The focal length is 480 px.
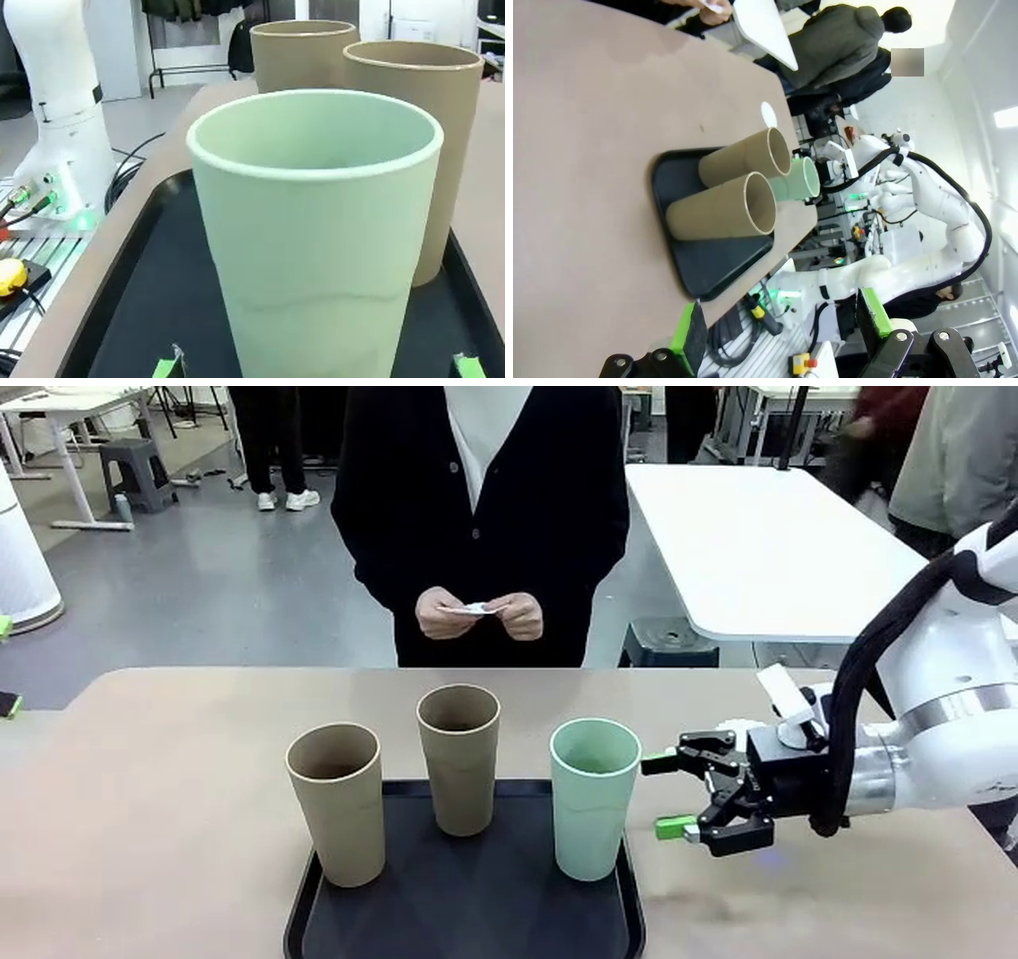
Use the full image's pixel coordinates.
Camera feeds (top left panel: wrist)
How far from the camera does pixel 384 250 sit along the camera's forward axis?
0.463 ft

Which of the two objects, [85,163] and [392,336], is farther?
[85,163]

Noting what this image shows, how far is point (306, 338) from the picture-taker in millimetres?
159

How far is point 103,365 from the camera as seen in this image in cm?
27.9

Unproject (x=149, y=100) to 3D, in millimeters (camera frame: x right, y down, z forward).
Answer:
(-878, -757, 3967)

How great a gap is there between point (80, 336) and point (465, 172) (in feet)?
1.349

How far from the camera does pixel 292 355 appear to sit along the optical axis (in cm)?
16.6

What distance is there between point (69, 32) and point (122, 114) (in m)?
3.123

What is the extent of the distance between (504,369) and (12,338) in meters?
0.523

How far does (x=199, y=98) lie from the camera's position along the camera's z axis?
0.794 m

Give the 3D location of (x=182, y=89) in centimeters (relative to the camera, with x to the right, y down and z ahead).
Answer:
(-62.1, -87.4, 412.4)

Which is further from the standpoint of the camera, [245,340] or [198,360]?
[198,360]

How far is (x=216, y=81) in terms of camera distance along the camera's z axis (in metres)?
4.191

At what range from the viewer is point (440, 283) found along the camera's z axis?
31.9 centimetres

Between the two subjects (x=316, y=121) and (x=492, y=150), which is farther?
(x=492, y=150)

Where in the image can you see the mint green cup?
(313, 276)

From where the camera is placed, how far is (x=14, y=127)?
12.303 ft

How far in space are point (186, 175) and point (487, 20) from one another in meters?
3.304
